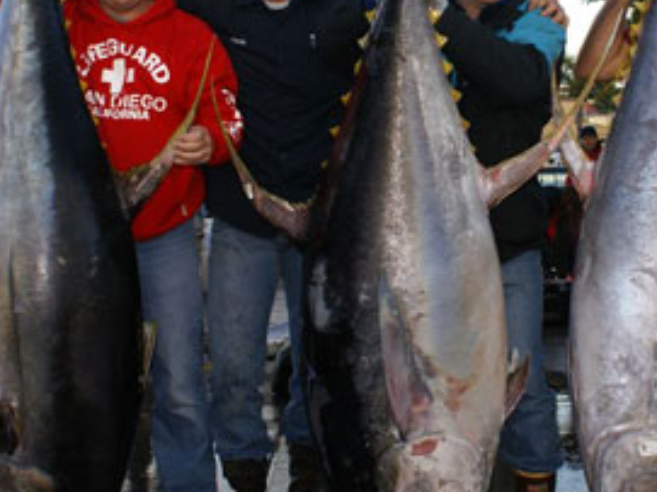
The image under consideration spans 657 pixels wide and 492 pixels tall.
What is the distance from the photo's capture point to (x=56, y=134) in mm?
2584

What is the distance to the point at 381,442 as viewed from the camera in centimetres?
237

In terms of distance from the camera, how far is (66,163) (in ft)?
8.46

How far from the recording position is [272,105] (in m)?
3.20

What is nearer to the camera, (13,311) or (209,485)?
(13,311)

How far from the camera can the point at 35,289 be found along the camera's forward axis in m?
2.46

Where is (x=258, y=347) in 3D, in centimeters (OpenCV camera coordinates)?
(-20, 30, 324)

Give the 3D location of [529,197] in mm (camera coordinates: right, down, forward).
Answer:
(558, -134, 2990)

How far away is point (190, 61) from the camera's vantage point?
3.10 meters

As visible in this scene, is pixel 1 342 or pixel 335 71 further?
pixel 335 71

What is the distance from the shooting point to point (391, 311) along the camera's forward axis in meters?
2.40

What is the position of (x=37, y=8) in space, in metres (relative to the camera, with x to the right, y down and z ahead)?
(-0.70, -0.57, 2.67)

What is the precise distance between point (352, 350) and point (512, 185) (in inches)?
21.8

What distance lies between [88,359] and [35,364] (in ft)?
0.38

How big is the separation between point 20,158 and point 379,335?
0.92 metres

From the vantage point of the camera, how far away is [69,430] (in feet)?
8.06

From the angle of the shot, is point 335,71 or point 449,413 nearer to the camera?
point 449,413

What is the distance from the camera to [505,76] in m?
2.73

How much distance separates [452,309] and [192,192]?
1.06m

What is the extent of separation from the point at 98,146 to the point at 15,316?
1.50 feet

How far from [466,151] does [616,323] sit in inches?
20.8
